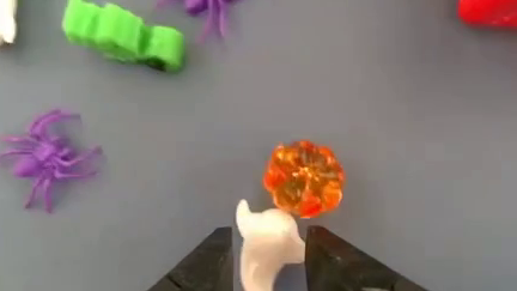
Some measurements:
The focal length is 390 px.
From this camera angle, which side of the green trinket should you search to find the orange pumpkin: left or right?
right
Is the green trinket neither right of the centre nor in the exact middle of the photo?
yes
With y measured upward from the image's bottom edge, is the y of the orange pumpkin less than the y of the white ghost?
no
